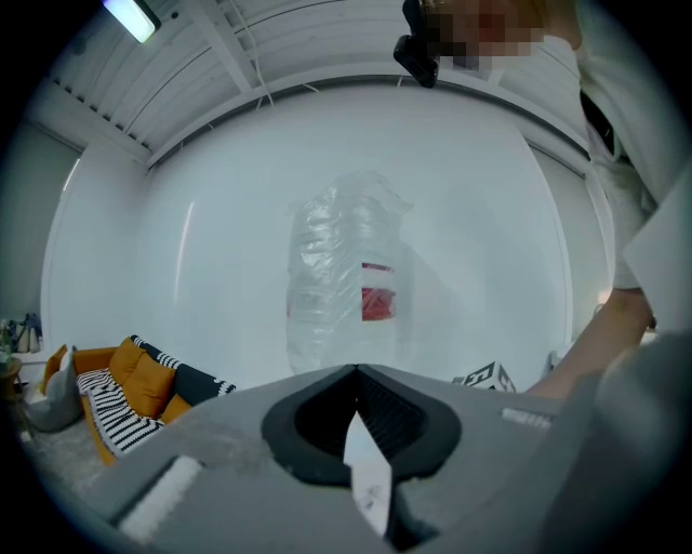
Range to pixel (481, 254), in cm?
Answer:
59.7 cm
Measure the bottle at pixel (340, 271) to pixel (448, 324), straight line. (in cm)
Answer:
54.7 cm
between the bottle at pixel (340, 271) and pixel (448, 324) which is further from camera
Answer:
pixel (448, 324)
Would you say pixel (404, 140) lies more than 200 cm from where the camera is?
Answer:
no
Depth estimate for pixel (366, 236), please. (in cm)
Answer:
27.8 cm
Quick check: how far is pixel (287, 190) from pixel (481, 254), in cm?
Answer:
97.4 cm
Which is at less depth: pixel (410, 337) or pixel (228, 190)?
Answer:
pixel (410, 337)
